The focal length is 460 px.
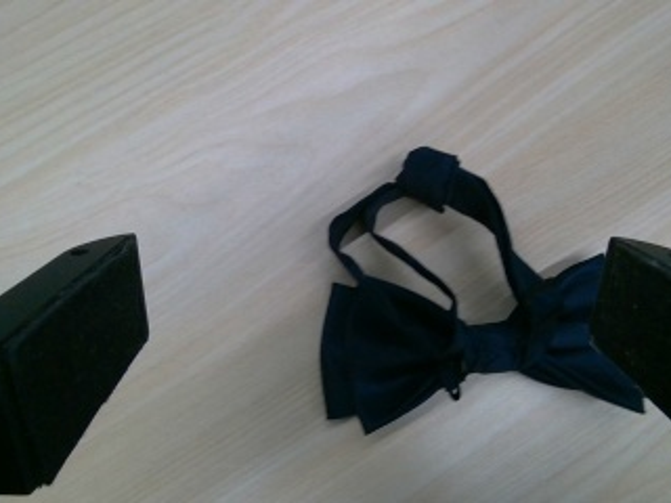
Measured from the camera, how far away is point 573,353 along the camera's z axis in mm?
163

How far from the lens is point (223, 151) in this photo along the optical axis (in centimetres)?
18.4

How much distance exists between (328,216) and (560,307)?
9.0cm

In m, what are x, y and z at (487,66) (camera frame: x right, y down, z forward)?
(0.063, -0.077, 0.188)

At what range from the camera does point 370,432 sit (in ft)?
0.508

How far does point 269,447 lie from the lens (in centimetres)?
16.4

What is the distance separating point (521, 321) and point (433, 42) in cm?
11.9

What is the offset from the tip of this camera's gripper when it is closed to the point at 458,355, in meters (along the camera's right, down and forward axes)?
(0.032, 0.028, 0.042)

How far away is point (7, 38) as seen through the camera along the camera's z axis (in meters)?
0.195

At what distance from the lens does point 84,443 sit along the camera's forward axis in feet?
0.545

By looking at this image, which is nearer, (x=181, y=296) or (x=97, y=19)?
(x=181, y=296)

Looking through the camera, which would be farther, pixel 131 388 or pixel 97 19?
pixel 97 19

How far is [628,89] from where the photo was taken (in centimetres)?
18.5

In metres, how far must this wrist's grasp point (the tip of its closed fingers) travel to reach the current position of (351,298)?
0.056

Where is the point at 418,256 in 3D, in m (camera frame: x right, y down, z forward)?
(0.032, 0.002, 0.175)

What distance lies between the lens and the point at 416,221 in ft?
0.583

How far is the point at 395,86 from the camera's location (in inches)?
7.37

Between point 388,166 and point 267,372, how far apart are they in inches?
3.63

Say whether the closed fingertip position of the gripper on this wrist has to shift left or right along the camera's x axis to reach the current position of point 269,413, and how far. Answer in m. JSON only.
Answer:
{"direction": "left", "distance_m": 0.034}

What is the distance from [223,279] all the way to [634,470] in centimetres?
16.5

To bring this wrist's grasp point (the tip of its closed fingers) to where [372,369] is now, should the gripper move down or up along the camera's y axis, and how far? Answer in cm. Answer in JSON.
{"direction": "down", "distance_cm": 3.4}

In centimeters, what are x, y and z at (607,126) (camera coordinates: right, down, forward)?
(11.0, -5.1, 18.2)

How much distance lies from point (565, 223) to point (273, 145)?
11.9 cm

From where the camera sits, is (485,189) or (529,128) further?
(529,128)

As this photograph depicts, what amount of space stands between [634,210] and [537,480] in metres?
0.109
